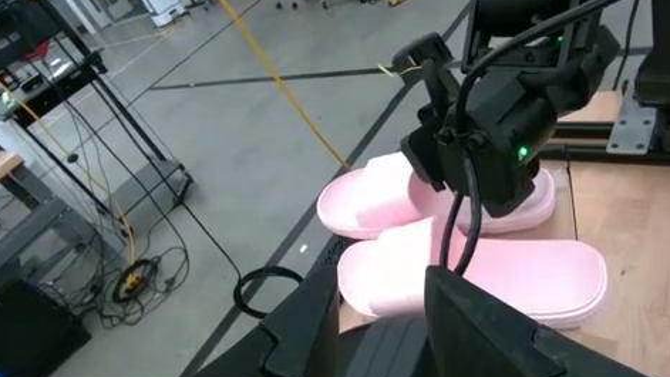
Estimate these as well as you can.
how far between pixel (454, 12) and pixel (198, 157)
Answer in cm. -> 205.0 centimeters
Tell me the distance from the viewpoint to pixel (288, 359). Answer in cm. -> 6.2 centimeters
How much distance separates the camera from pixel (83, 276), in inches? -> 99.2 inches
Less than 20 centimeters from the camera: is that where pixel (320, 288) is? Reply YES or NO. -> YES
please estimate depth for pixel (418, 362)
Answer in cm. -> 34.0 centimeters
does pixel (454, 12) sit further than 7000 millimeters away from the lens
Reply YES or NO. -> NO
